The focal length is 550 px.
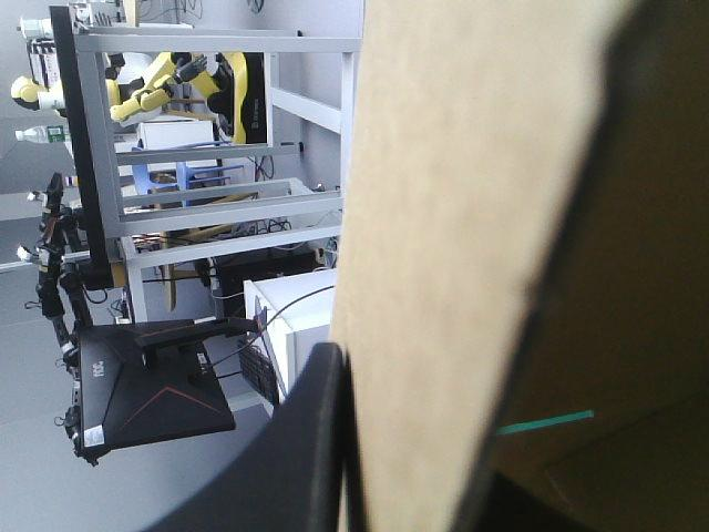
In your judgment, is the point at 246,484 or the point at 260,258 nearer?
the point at 246,484

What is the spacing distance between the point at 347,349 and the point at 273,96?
2.74 metres

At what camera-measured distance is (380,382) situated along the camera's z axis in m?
0.08

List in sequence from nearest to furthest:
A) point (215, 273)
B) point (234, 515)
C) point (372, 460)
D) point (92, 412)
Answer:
point (234, 515)
point (372, 460)
point (92, 412)
point (215, 273)

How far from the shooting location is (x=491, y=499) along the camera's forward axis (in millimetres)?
64

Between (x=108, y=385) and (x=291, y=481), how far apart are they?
1.62 meters

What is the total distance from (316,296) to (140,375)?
0.54m

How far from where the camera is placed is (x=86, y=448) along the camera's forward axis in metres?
1.31

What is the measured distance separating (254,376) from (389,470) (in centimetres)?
179.7

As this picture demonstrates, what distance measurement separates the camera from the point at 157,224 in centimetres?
180.3

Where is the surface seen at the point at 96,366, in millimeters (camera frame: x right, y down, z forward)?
(-718, 365, 1572)

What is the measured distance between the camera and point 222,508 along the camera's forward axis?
6.3 cm

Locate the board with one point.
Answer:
(465, 222)

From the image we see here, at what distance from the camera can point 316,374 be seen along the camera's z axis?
100mm

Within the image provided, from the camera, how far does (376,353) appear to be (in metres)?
0.09

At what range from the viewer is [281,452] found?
76 mm

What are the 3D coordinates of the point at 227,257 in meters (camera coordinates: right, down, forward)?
(-0.465, 0.075, 2.094)

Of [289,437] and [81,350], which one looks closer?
[289,437]
